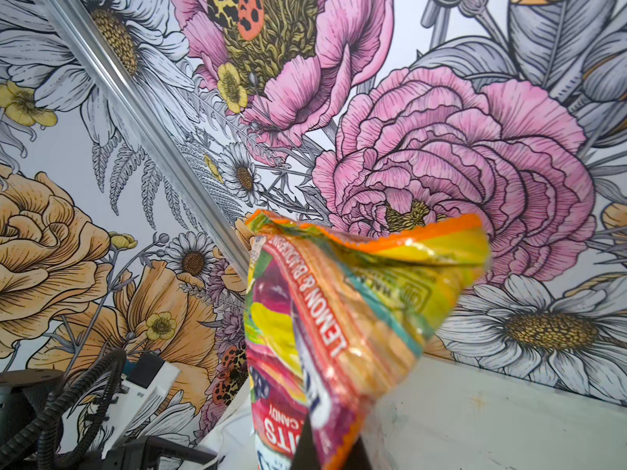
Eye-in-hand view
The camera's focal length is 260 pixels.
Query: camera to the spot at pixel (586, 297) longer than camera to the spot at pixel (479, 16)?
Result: Yes.
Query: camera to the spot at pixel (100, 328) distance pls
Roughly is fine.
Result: Somewhere near 510 mm.
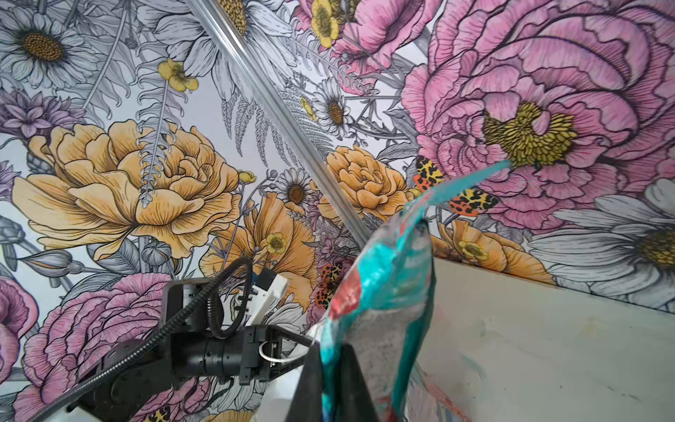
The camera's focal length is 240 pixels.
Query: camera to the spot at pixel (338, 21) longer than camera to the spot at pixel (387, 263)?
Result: Yes.
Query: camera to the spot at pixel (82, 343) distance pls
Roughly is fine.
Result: Somewhere near 455 mm.
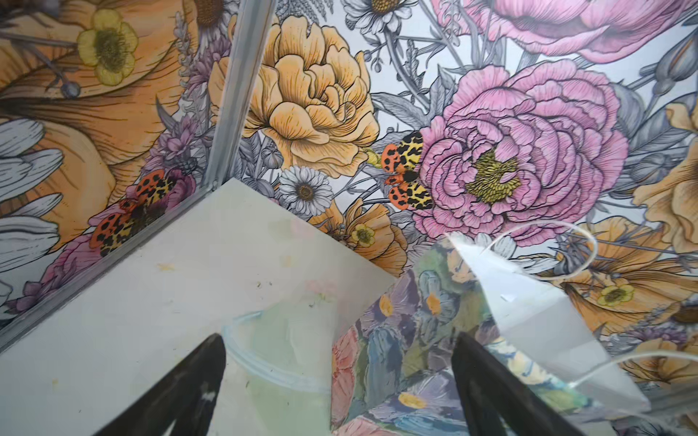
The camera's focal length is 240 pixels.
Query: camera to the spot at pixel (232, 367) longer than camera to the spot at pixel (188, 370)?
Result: Yes.
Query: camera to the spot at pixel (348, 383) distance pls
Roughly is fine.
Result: Somewhere near 334 mm.
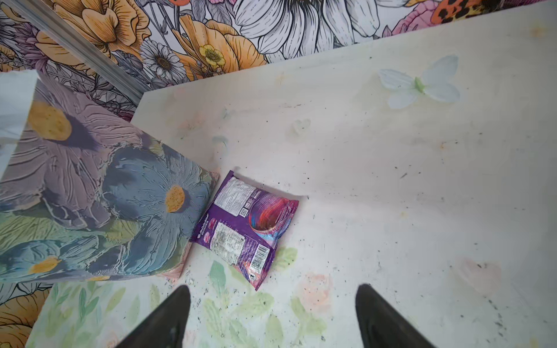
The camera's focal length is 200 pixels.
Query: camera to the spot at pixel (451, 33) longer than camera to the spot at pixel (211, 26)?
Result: No.
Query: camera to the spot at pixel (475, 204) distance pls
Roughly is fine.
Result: Somewhere near 227 mm.
